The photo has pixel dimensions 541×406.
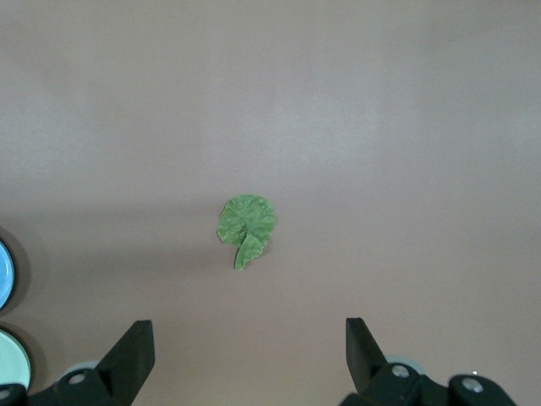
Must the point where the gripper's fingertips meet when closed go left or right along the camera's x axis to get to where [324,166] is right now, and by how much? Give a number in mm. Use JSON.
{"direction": "right", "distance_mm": 111}

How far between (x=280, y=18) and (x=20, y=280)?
0.706 metres

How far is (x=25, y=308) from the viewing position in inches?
25.26

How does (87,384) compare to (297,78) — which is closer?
(87,384)

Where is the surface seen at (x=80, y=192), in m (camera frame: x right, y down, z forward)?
(-0.366, -0.023, 0.619)

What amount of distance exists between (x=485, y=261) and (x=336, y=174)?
1.191 feet

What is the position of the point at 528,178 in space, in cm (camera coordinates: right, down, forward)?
(51.5, -5.3, 65.1)

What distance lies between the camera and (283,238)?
647 mm

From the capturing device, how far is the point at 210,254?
0.644 metres

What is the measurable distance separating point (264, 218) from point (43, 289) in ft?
1.501

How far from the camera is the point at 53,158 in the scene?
609 millimetres

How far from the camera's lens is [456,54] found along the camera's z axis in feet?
2.024

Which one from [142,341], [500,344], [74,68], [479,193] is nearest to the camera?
[142,341]

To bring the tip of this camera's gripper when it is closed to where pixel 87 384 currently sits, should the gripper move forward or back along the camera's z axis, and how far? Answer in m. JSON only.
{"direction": "back", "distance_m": 0.063}

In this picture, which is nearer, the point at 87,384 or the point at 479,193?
the point at 87,384

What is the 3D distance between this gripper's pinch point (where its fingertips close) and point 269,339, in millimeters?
553

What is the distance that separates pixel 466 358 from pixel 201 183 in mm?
667

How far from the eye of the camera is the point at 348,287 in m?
0.665

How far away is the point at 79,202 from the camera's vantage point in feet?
2.039

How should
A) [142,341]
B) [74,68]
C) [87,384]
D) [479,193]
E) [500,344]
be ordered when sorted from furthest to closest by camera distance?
[500,344], [479,193], [74,68], [142,341], [87,384]

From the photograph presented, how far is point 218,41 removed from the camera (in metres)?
0.597

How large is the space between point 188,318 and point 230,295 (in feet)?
0.316

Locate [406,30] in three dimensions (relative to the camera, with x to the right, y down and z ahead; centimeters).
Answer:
(25.1, -32.5, 60.8)

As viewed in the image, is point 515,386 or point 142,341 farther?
point 515,386

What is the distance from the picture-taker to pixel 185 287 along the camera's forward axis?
650 millimetres

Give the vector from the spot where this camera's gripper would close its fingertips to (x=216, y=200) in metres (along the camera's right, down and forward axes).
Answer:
(-0.097, -0.066, 0.469)

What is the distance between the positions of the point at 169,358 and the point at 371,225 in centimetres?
49.2
